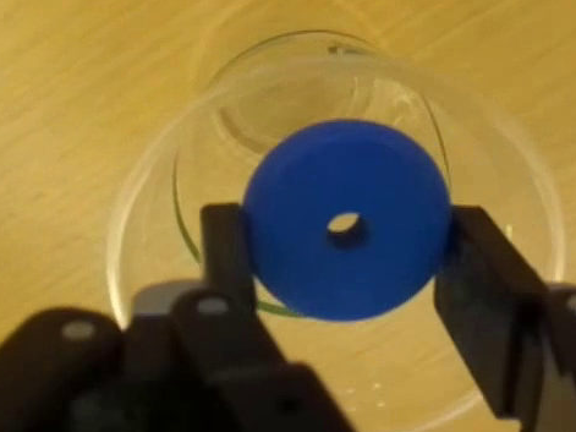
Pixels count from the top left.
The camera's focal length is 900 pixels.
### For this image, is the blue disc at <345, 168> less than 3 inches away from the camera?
Nope

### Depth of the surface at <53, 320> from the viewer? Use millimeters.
118 millimeters

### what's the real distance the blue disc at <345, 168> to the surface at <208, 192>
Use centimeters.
13.9 centimeters

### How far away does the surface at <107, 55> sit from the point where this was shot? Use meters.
0.276 meters

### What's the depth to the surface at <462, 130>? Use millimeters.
296 millimeters

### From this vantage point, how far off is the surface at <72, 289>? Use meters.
0.318 meters

